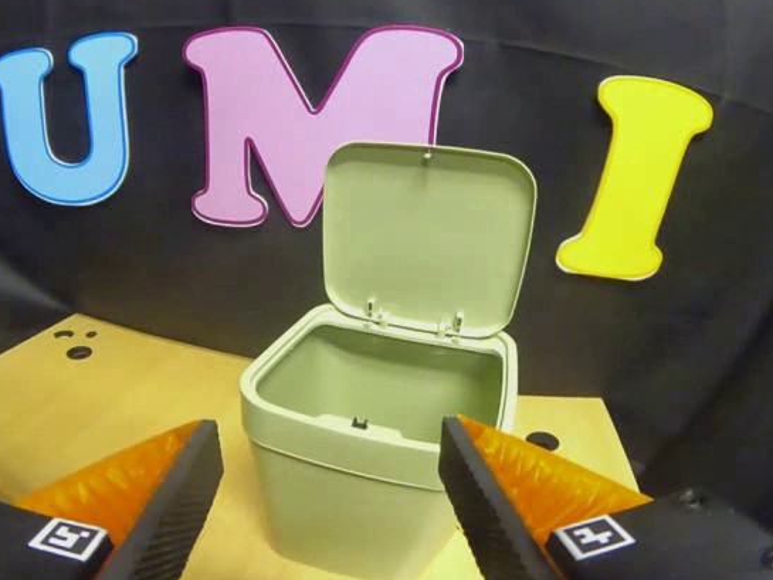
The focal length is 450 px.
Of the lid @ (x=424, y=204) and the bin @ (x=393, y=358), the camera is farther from the bin.
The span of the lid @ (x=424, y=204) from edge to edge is 0.190 m.
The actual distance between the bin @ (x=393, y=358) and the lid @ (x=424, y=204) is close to 0.188 m.
